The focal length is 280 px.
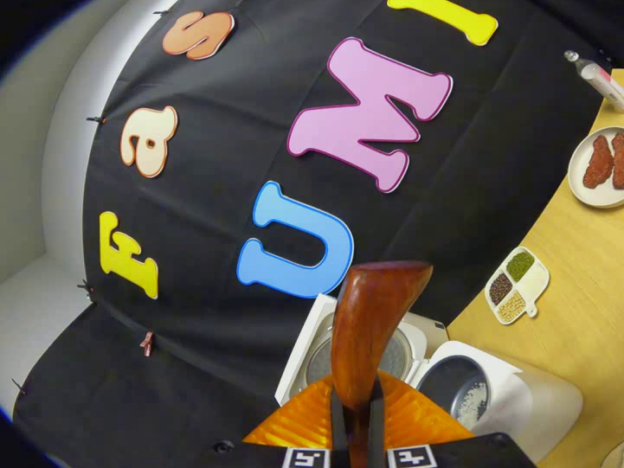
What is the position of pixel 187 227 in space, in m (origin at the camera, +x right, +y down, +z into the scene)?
(-0.378, -0.028, 0.780)

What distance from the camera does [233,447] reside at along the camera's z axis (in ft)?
0.201

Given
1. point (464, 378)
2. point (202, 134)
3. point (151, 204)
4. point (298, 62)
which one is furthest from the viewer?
point (151, 204)

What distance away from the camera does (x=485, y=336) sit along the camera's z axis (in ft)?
1.657

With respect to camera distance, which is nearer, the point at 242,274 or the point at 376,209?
the point at 376,209

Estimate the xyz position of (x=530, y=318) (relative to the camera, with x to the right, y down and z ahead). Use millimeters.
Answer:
(422, 185, 394)

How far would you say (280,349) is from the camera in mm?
793

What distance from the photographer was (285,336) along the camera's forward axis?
79.0cm

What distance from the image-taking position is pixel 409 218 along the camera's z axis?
66.8 cm

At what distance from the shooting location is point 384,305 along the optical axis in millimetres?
92

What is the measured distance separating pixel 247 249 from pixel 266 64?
57.6 centimetres

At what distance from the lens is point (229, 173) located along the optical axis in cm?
71.4

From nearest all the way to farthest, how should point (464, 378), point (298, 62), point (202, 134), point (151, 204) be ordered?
point (464, 378)
point (298, 62)
point (202, 134)
point (151, 204)

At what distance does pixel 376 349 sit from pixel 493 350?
559 millimetres

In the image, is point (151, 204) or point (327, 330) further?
point (151, 204)

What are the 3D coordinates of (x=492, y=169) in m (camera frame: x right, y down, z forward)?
(0.438, -0.191, 0.566)

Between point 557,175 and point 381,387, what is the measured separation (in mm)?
787

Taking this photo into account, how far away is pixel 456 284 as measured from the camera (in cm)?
70.5

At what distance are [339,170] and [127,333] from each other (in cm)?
102.9

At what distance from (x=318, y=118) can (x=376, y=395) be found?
2.128 feet

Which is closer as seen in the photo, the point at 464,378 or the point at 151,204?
the point at 464,378

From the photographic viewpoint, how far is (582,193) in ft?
1.135

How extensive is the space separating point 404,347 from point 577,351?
12.40 inches
